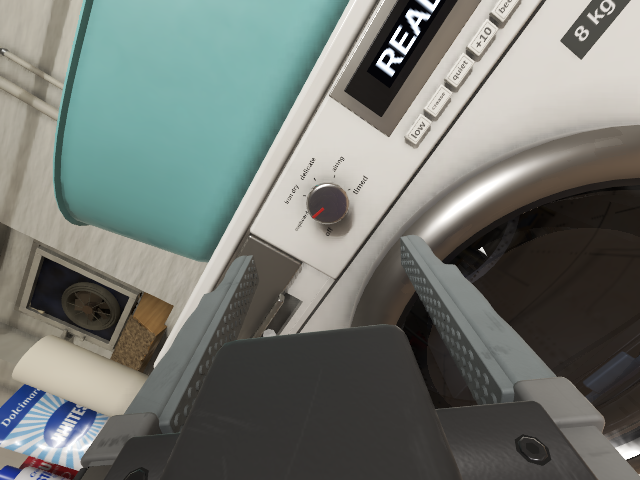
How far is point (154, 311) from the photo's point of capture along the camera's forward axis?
48.20 inches

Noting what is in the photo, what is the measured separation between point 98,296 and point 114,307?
0.294 feet

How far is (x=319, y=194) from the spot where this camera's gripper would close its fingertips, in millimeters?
114

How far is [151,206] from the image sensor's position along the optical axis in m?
0.400

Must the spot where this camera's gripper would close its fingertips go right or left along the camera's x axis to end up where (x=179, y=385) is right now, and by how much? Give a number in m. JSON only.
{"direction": "left", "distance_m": 0.044}

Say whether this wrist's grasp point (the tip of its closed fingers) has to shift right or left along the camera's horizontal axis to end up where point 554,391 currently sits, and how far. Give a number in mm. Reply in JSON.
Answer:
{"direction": "right", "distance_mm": 48}

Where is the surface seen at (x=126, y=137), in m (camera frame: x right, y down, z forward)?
(-0.225, -0.119, 0.350)

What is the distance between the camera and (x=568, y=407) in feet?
0.206

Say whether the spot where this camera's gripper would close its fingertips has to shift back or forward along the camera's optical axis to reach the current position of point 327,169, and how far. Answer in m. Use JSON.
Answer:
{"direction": "forward", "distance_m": 0.116}

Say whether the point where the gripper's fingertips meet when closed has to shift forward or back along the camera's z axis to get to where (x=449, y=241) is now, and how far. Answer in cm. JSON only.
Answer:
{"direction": "forward", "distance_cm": 10.3}

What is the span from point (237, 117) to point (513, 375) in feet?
1.155

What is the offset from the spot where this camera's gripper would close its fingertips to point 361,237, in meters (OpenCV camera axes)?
(0.038, -0.013, 0.141)

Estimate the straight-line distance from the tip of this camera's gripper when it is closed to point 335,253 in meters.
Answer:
0.149

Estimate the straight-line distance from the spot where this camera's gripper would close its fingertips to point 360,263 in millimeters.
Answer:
162

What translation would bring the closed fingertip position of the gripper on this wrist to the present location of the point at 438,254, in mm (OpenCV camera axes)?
(105, 3, 108)

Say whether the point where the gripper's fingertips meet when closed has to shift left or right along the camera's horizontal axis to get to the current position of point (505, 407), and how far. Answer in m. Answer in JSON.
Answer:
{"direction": "right", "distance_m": 0.030}

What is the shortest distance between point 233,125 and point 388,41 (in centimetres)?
19.0

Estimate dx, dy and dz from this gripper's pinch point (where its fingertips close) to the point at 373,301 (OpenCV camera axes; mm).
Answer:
(50, 51, 135)

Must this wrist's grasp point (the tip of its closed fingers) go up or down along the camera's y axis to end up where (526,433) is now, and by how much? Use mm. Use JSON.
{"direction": "down", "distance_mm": 22}

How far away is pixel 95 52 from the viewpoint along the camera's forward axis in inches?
12.19
